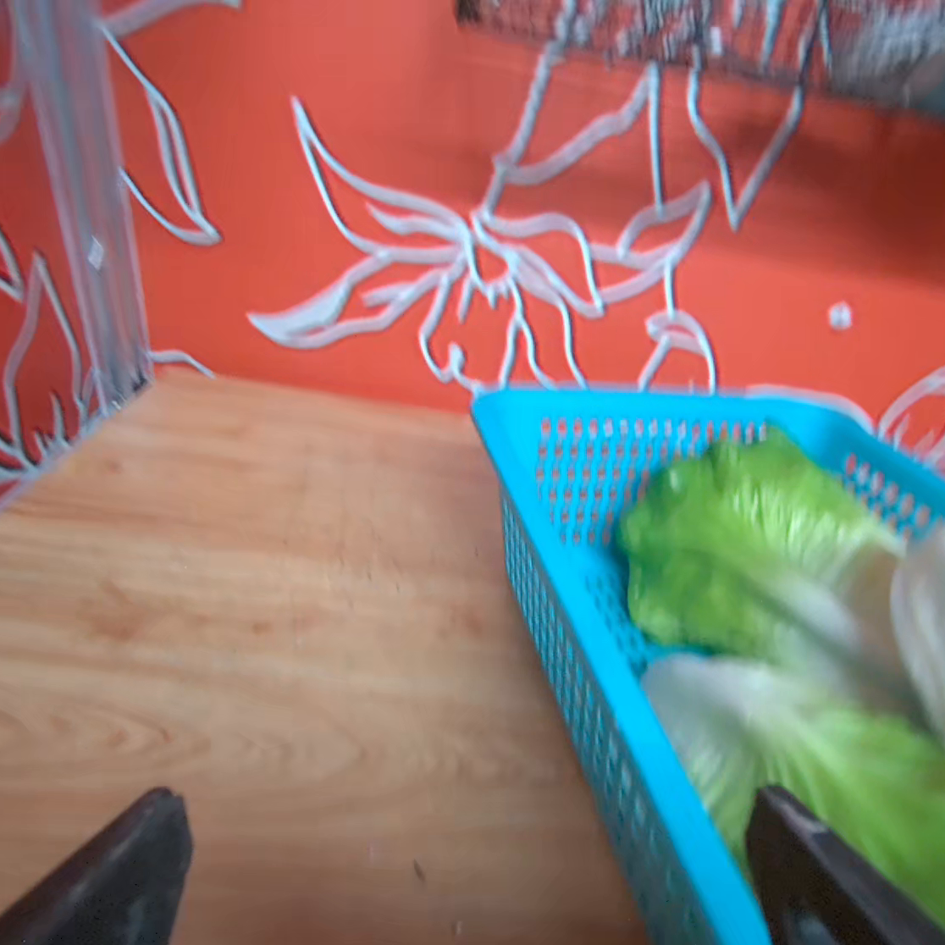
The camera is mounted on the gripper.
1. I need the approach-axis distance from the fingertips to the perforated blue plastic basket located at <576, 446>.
~26.9 centimeters.
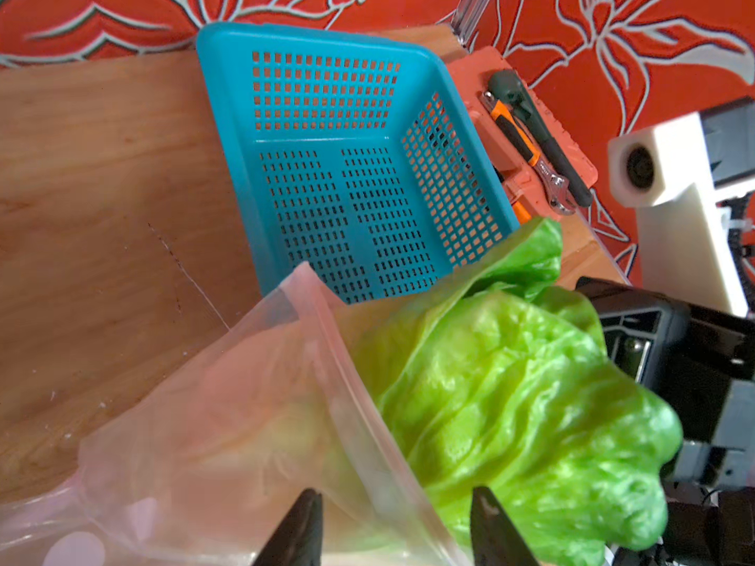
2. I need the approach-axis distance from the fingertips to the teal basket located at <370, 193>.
~39.8 centimeters.
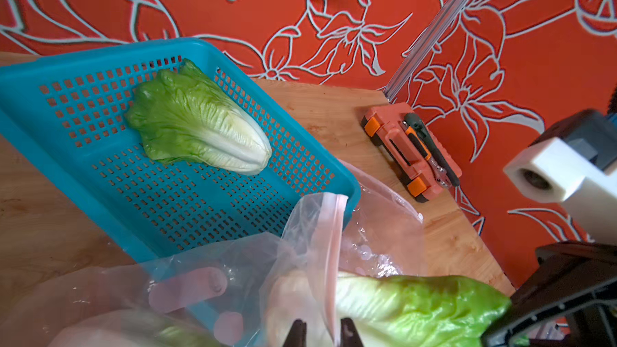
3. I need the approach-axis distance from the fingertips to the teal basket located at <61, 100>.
~21.6 centimeters.
